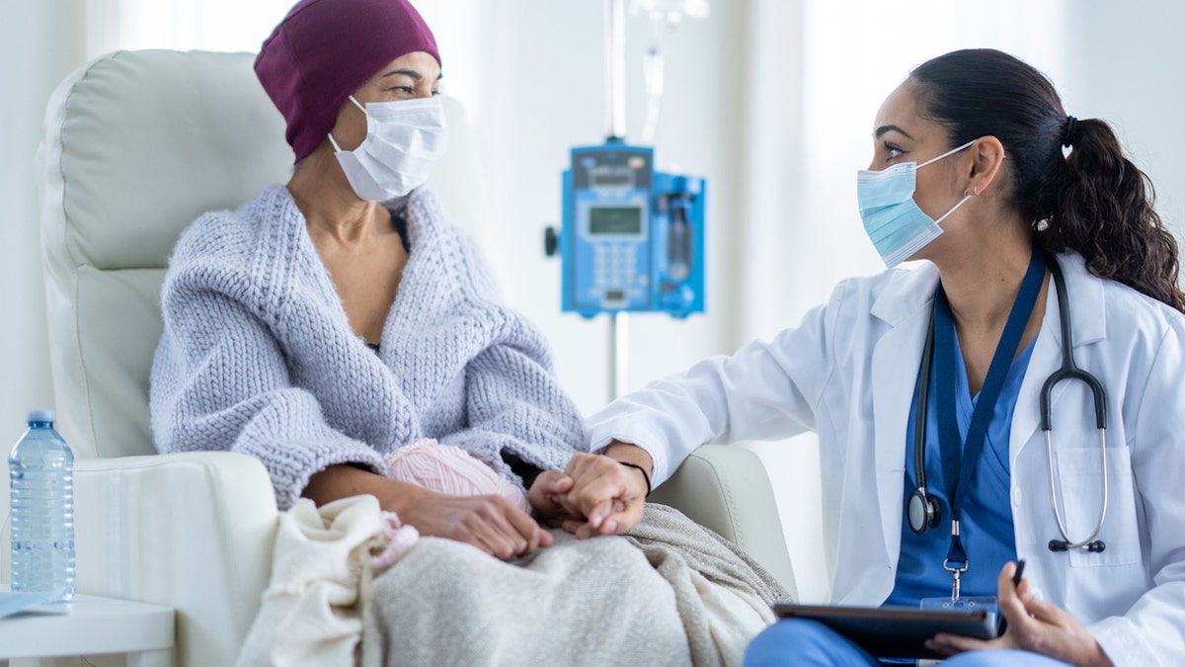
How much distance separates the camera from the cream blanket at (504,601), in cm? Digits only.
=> 177
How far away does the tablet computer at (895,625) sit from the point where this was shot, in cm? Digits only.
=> 173
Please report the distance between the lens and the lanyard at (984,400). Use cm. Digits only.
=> 203
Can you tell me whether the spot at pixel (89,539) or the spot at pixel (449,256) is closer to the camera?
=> spot at pixel (89,539)
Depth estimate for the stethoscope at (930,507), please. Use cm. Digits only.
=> 201
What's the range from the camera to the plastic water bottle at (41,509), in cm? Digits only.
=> 199
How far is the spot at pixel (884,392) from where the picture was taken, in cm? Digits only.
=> 213
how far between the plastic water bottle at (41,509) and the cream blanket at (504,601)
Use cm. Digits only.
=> 56
